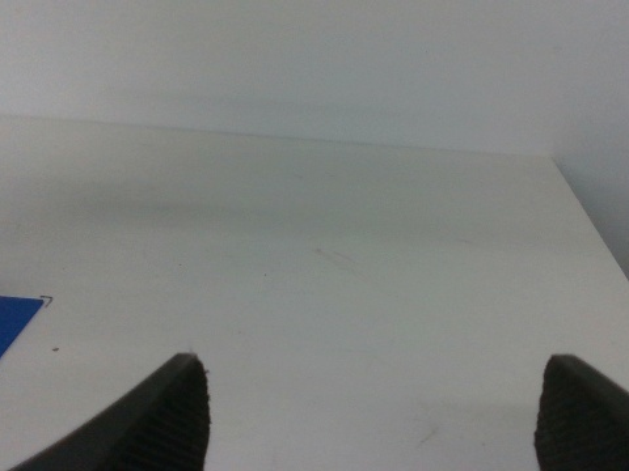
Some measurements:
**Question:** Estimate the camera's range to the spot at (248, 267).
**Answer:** 431 millimetres

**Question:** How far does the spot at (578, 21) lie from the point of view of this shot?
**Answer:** 565 millimetres

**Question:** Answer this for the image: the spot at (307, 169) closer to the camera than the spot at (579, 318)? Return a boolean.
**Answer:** false

